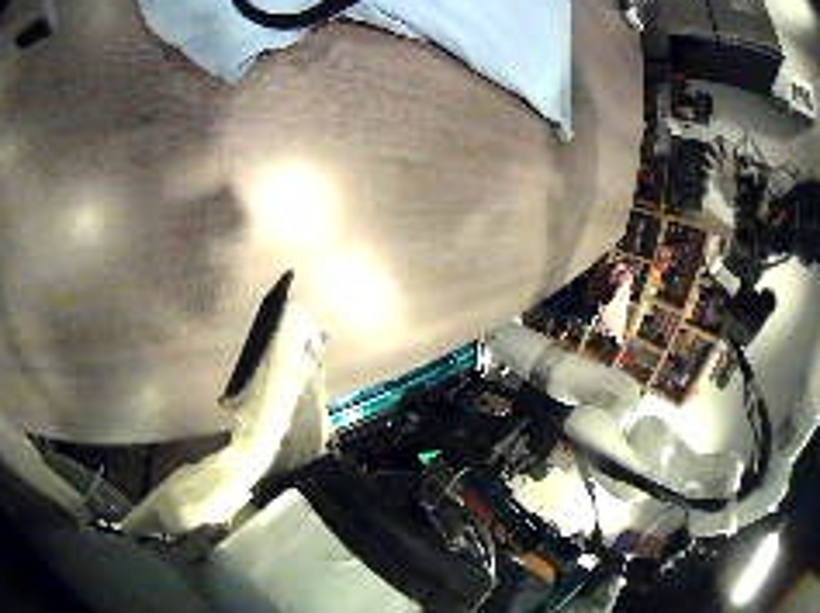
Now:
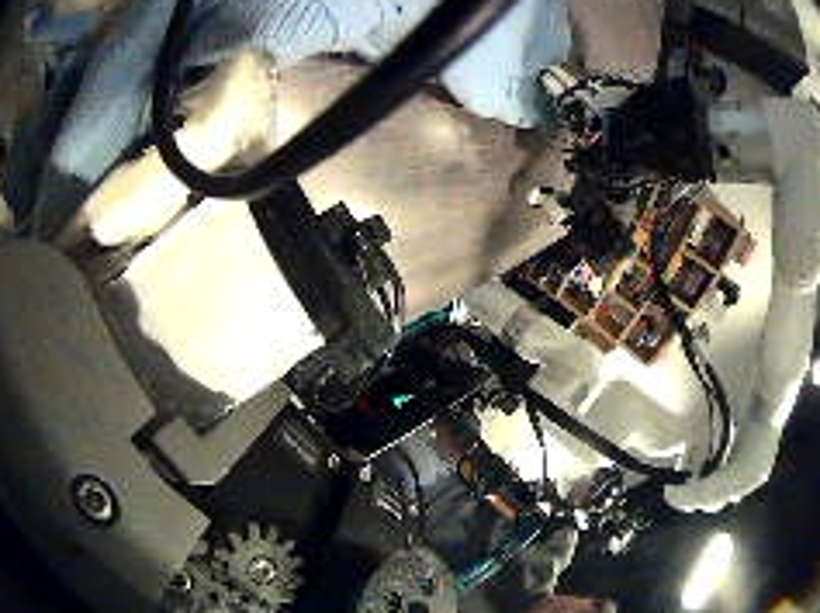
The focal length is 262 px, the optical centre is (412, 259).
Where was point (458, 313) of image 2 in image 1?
[484, 359]
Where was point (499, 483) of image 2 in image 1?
[537, 541]
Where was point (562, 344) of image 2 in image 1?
[593, 382]
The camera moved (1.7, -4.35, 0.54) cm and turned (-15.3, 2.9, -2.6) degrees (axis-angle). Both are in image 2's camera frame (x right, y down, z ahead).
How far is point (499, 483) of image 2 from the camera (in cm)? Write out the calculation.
In image 1: (537, 541)
Lens distortion: too large to triangulate
Depth ~ 60.2 cm
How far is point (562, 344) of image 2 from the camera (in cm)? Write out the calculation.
In image 1: (593, 382)
Lens distortion: too large to triangulate
Depth ~ 42.0 cm
